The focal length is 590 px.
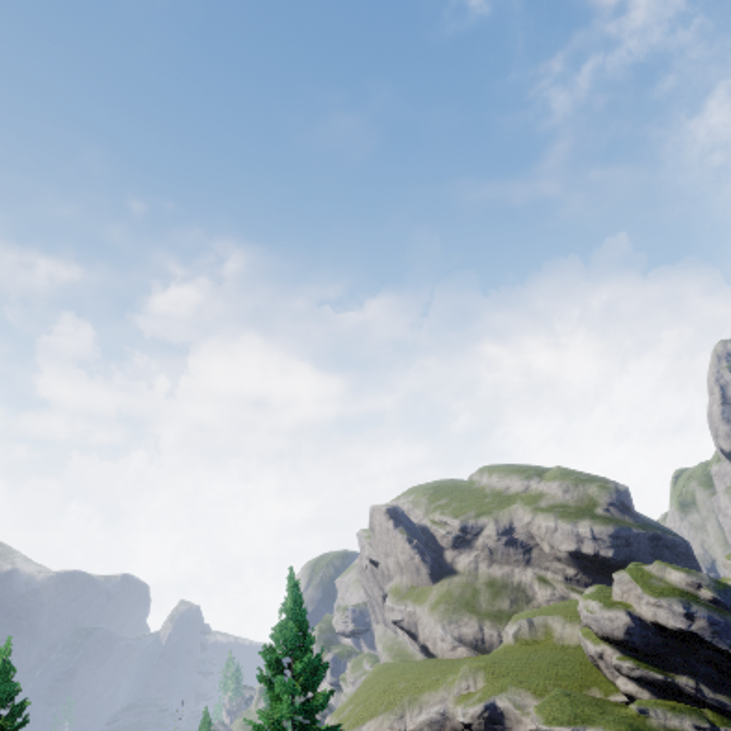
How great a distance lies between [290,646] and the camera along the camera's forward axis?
2967 centimetres

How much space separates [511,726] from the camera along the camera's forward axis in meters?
50.1

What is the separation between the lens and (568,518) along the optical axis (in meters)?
73.6

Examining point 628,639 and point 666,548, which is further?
point 666,548

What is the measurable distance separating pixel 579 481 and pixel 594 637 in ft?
104

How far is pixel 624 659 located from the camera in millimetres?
47743

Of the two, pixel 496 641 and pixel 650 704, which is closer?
pixel 650 704

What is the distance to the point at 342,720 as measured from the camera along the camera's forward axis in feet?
199

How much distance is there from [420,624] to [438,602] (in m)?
3.73

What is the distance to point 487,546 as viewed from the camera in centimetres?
7843

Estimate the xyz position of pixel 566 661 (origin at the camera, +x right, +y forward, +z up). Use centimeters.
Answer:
(1817, 5463, -2731)

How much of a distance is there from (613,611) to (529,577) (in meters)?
26.4

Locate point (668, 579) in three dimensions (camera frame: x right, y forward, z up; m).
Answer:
(24.50, 49.00, -17.76)

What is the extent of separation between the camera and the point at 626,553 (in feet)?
226

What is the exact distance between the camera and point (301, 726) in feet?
94.2

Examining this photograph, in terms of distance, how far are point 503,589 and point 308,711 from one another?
51.2 metres

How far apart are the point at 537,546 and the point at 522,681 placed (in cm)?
2504

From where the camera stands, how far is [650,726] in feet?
140

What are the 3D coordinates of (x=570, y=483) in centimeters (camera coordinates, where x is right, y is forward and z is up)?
(2743, 8088, -1650)

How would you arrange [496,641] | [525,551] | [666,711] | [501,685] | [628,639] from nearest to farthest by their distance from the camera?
[666,711]
[628,639]
[501,685]
[496,641]
[525,551]

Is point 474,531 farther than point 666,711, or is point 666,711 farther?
point 474,531

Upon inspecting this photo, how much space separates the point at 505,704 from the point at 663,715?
41.5ft

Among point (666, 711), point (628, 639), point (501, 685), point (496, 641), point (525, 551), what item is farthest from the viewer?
point (525, 551)
